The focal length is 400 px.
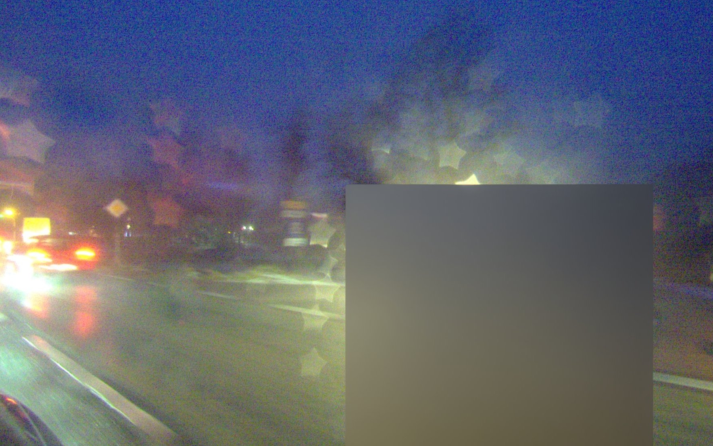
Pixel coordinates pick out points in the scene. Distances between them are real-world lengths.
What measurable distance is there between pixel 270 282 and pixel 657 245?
20.1m

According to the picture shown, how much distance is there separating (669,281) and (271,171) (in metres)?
20.3

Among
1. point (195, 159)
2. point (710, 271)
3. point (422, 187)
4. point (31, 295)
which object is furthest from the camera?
point (195, 159)

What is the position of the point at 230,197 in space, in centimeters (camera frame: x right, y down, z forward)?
(-754, -146, 2396)

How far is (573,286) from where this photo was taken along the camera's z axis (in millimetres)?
16983

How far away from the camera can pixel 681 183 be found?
20162 millimetres

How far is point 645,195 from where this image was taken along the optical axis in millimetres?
21092

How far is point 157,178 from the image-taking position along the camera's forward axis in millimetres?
30756

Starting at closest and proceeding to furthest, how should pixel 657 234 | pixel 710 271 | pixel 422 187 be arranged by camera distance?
pixel 710 271 < pixel 657 234 < pixel 422 187

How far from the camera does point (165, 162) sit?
29.2m

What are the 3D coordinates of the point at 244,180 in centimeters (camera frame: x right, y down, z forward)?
(-693, -252, 2467)

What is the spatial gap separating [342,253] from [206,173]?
25.3 metres

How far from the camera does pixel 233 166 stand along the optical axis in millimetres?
23955

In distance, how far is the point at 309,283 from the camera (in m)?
12.0

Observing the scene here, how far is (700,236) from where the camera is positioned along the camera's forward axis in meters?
20.3

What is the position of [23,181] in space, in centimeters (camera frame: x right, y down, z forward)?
(-2452, -301, 2934)

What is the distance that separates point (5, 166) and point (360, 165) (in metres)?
25.9

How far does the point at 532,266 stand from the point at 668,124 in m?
15.4

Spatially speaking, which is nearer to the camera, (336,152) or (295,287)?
(295,287)

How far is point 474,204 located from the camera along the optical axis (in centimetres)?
2938

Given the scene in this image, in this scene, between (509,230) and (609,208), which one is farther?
(609,208)

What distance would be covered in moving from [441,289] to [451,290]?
0.68 feet

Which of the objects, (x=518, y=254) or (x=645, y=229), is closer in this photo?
(x=518, y=254)
